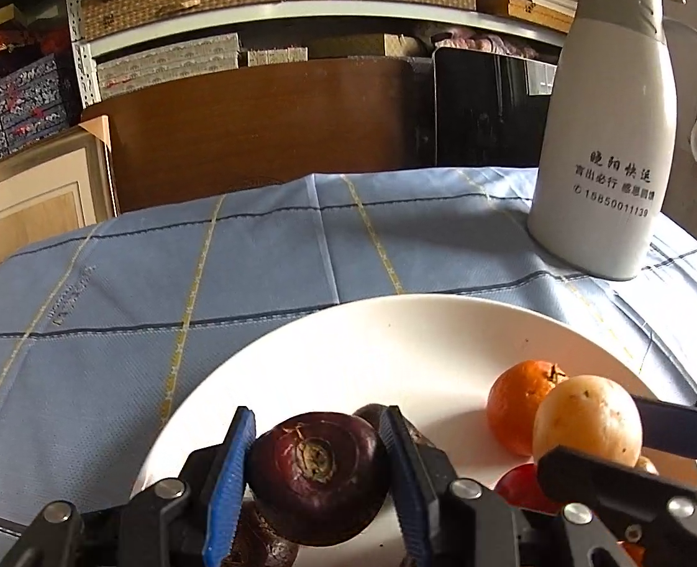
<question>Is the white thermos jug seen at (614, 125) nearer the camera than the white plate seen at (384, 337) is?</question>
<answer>no</answer>
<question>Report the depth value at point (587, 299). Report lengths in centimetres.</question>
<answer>27.9 centimetres</answer>
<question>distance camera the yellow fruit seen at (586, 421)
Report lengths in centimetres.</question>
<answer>9.3 centimetres</answer>
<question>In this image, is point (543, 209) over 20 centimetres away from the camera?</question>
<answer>yes</answer>
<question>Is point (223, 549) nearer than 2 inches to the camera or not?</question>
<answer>no</answer>
